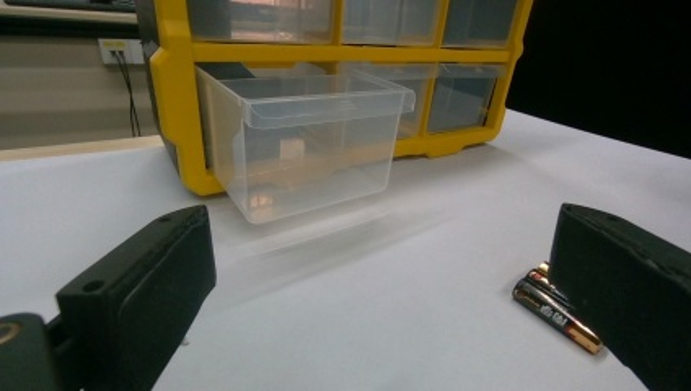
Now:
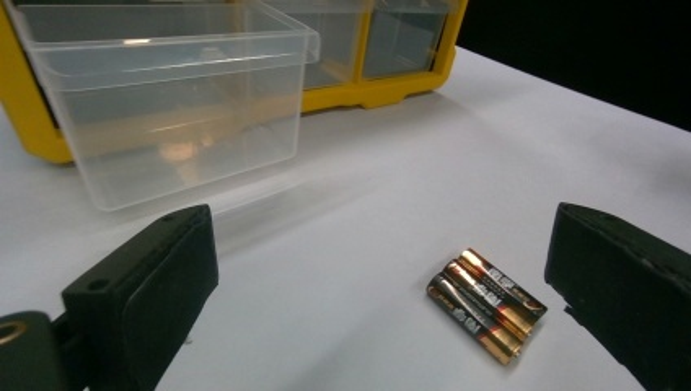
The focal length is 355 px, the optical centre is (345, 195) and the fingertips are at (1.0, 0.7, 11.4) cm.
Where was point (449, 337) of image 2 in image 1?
[537, 331]
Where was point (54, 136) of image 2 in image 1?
[205, 174]
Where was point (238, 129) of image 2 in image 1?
[331, 171]
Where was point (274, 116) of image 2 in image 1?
[367, 158]
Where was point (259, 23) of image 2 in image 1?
[359, 87]
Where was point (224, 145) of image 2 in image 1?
[319, 184]
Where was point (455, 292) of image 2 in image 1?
[540, 292]
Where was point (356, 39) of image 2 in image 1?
[422, 101]
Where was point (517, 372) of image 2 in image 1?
[607, 359]
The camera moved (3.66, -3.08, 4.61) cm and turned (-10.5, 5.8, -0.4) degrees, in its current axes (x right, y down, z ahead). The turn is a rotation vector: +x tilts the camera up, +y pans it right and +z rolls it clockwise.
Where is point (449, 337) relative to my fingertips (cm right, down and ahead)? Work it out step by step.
Same point in image 1: (537, 331)
Lens distortion: small
Without the rotation = (537, 331) rotated by (10.5, -5.8, 0.4) degrees = (484, 257)
Shift in y = 257 - 337 = -80 px
Pixels from centre = 257 - 195 = 62 px
Depth = (focal length × move down - pixels from centre × move ahead) / shift = (355 × (-3.08) - 62 × 4.61) / (-80) = (-1093.4 - 285.82) / (-80) = -1379.22 / (-80) = 17.2 cm
Right of the camera = (x - centre x) × depth / focal length = (449 - 345) × 17.2 / 355 = 5.0 cm
Down from the camera = (y - centre y) × depth / focal length = (337 - 195) × 17.2 / 355 = 6.9 cm
Offset = (right, down, depth) - fingertips = (5.0, 6.9, 17.2) - (1.0, 0.7, 11.4) = (4.0, 6.2, 5.8) cm
Between the fingers? no
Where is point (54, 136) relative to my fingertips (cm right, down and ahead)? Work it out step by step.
Same point in image 1: (205, 174)
Lens distortion: small
Without the rotation = (205, 174) rotated by (10.5, -5.8, 0.4) degrees = (157, 103)
Shift in x = 157 - 54 = 103 px
Pixels from centre = 157 - 345 = -188 px
Depth = (focal length × move right - pixels from centre × move ahead) / shift = (355 × 3.66 - (-188) × 4.61) / 103 = (1299.3 - (-866.68)) / 103 = 2165.98 / 103 = 21.0 cm
Right of the camera ≈ -17.4 cm
Down from the camera ≈ -3.6 cm
Offset = (right, down, depth) - fingertips = (-17.4, -3.6, 21.0) - (1.0, 0.7, 11.4) = (-18.4, -4.3, 9.6) cm
Between the fingers? no
